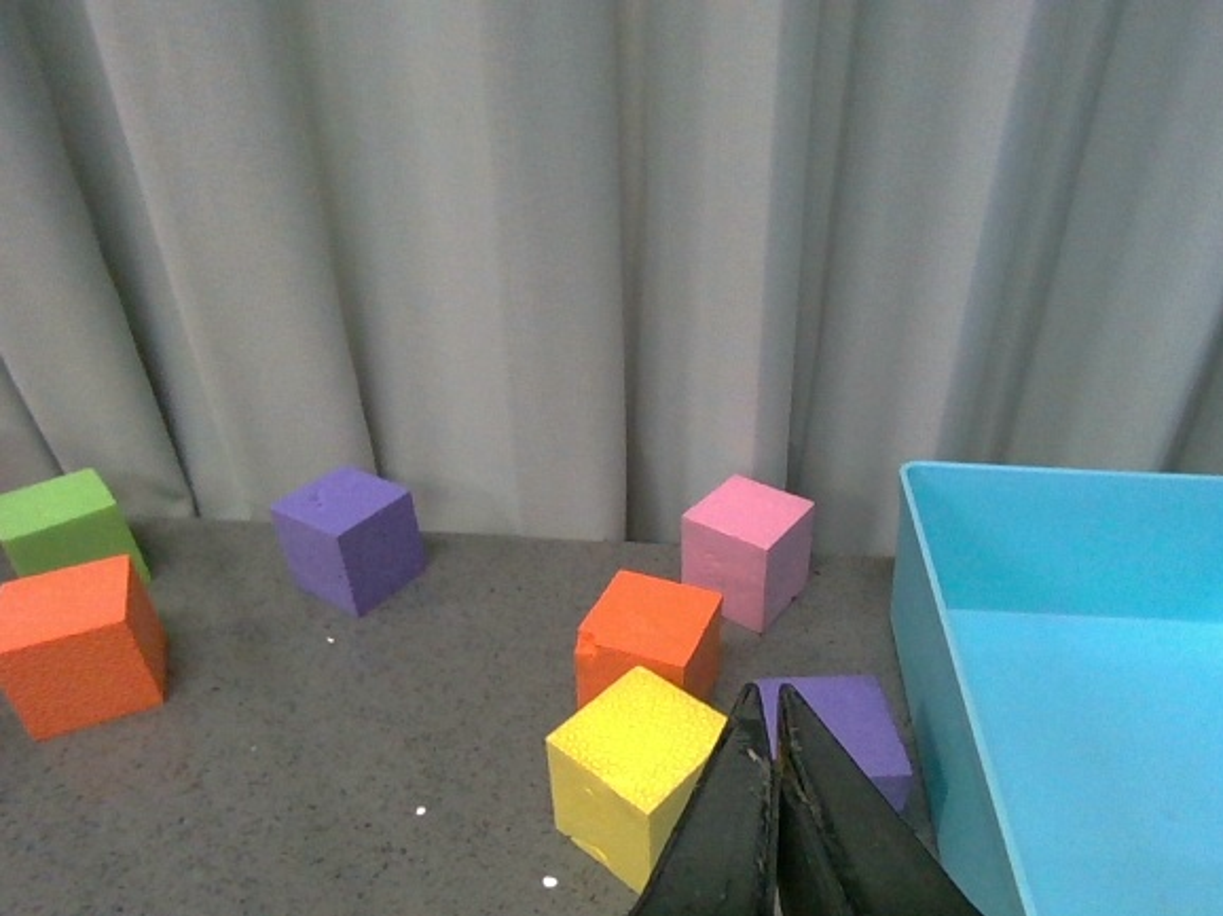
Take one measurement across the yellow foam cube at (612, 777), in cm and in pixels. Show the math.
Real span ~ 8.4 cm
Edges: (578, 846), (662, 678)
Span in the image = sqrt((662 - 578)**2 + (846 - 678)**2) = 188 px
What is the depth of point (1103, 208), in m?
0.501
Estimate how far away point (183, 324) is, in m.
0.523
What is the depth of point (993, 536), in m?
0.497
